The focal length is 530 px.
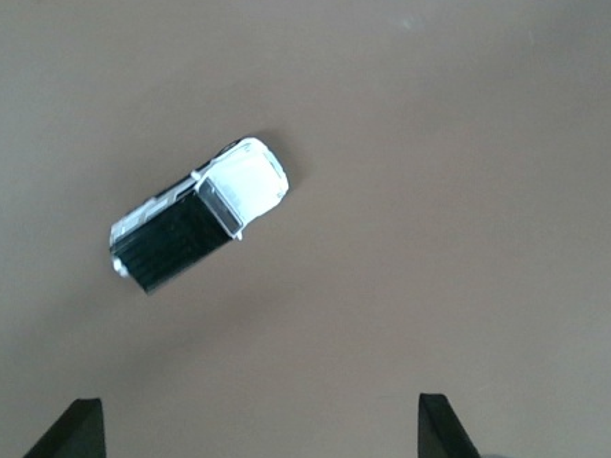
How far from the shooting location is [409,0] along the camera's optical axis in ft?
1.177

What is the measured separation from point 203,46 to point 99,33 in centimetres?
6.8

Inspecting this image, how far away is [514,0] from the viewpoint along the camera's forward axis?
0.367 m

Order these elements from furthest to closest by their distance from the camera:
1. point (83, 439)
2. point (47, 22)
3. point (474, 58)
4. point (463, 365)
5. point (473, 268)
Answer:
point (463, 365) → point (473, 268) → point (474, 58) → point (47, 22) → point (83, 439)

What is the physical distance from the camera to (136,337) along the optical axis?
0.422 m

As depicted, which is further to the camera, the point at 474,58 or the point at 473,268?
the point at 473,268

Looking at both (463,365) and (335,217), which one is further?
(463,365)

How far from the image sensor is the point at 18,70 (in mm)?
343

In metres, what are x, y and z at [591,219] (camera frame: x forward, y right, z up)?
(0.434, 0.233, 0.008)

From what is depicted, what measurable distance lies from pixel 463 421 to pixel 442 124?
0.900ft

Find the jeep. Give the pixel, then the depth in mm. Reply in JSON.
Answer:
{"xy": [199, 216], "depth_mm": 349}

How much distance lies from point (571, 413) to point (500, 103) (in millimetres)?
306

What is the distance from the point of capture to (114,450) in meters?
0.454

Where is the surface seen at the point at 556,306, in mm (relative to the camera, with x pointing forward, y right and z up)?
(460, 215, -66)

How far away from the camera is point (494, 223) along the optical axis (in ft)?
1.396

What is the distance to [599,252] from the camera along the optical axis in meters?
0.447

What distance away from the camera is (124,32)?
0.344 metres
